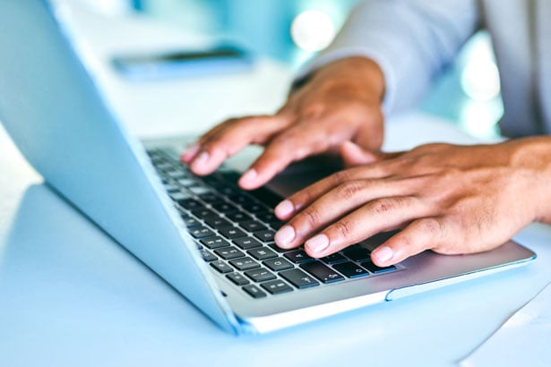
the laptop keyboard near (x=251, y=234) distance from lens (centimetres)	78
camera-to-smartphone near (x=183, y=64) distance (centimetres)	131
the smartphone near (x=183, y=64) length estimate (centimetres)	16
